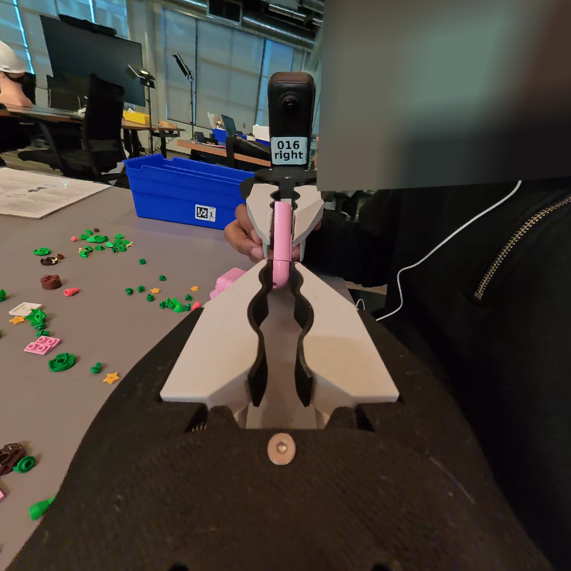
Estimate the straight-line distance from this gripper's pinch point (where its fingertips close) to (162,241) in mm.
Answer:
351

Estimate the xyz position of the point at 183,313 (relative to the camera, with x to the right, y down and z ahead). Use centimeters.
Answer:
(-11.8, 3.2, 27.7)

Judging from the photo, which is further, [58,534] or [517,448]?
[517,448]

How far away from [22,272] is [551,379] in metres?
0.493

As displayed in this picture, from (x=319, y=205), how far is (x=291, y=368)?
0.158 meters

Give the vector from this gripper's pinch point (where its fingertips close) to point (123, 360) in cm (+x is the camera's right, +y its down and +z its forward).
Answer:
(-14.2, 8.0, 5.8)

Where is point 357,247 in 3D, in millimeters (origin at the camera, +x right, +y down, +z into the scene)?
(126, -66, 419)

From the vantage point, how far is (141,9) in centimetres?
476.8

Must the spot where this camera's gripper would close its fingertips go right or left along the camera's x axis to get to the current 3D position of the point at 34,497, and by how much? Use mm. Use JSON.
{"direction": "left", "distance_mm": 136}

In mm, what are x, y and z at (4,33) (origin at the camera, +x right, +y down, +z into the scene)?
(-5038, -4505, 4287)

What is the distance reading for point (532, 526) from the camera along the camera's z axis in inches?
5.55

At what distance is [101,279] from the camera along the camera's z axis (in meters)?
0.297

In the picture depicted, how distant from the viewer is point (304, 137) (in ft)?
0.830

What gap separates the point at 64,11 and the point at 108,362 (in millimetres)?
7990

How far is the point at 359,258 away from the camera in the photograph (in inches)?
16.72

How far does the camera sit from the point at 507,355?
0.171 m

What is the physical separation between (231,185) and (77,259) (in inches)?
10.97

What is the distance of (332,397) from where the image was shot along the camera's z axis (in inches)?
2.65

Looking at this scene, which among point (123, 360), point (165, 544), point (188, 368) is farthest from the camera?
point (123, 360)

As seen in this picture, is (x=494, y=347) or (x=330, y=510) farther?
(x=494, y=347)

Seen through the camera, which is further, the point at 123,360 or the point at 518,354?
the point at 123,360

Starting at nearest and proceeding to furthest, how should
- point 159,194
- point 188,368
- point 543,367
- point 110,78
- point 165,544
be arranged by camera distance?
1. point 165,544
2. point 188,368
3. point 543,367
4. point 159,194
5. point 110,78

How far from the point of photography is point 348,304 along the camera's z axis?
9.8 cm

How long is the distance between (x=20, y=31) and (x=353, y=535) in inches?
315.85

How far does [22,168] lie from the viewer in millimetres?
2600

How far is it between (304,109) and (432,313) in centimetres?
24.2

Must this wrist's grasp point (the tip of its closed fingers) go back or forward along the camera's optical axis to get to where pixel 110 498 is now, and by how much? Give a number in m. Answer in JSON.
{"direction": "back", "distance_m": 0.109}
